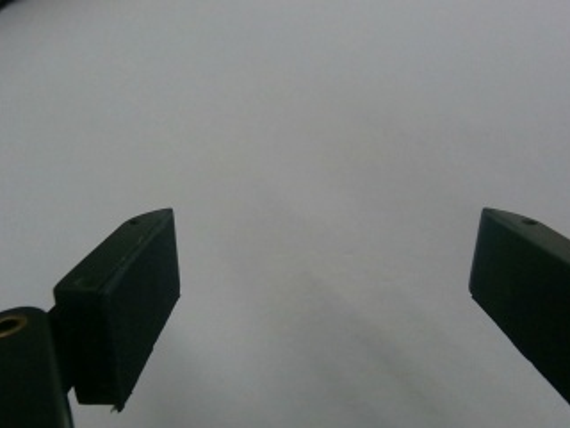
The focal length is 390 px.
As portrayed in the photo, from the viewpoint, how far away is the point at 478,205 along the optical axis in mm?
181

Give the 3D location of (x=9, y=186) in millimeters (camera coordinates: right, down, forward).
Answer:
(-153, -15, 214)

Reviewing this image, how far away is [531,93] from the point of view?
0.683ft

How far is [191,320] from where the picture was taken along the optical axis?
0.555 ft

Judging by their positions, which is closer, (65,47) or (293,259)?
(293,259)

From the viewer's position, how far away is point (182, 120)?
8.77 inches

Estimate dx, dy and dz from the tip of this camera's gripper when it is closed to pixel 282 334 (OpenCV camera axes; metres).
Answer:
(-0.011, 0.042, 0.050)

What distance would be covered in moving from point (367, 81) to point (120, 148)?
0.146 metres

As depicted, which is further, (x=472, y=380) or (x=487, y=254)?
(x=472, y=380)

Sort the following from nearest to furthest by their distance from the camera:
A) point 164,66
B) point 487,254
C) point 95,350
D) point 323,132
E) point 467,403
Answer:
point 95,350 < point 487,254 < point 467,403 < point 323,132 < point 164,66

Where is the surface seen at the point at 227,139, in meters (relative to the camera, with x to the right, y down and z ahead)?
(-0.032, -0.041, 0.213)

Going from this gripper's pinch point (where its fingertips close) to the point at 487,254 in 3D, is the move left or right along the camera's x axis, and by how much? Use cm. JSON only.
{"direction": "right", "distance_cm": 4.0}

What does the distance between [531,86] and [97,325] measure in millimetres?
239

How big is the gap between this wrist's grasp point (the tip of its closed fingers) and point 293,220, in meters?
0.075

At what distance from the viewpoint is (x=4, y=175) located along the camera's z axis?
217 millimetres

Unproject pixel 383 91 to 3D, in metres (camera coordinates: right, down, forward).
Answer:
(0.056, -0.069, 0.218)

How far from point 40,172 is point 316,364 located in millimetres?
182

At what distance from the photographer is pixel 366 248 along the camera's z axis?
0.176 meters

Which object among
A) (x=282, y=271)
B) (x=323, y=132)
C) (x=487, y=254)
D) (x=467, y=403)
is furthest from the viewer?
(x=323, y=132)

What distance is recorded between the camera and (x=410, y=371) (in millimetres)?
151

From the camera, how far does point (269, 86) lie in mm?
228

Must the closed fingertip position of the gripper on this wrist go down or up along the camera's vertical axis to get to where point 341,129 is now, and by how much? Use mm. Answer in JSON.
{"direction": "up", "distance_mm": 54}

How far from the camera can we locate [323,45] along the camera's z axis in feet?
0.787

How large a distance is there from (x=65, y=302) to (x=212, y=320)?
0.109 m

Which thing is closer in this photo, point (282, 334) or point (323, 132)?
point (282, 334)

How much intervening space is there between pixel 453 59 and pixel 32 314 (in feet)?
0.780

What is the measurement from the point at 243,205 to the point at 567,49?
206 millimetres
